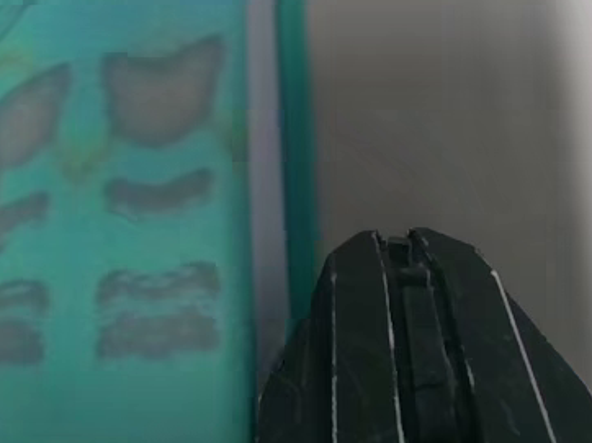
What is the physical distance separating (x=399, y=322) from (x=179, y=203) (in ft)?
0.136

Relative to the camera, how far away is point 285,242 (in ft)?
0.304

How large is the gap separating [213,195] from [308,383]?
0.123 ft

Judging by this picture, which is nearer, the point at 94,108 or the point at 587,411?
the point at 587,411

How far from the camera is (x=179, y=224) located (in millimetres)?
96

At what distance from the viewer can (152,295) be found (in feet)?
0.308

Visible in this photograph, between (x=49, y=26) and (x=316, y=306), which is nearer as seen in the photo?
(x=316, y=306)

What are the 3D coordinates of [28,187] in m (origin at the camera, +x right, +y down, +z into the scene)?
(-0.043, -0.006, 0.104)

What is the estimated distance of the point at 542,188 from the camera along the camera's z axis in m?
0.104

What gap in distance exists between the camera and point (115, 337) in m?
0.093

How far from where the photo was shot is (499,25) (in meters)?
0.110

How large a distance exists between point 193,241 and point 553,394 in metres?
0.053

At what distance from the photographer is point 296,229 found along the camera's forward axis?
96mm

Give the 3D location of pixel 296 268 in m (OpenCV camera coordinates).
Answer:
(0.000, 0.007, 0.093)

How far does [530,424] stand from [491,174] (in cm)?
5.5

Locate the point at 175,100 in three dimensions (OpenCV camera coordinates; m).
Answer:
(-0.019, -0.019, 0.099)

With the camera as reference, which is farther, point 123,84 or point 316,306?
point 123,84

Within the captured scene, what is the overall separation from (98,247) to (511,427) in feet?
0.213

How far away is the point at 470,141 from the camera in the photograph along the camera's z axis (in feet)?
0.353

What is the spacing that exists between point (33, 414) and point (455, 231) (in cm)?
7.0

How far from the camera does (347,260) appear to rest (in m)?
0.078
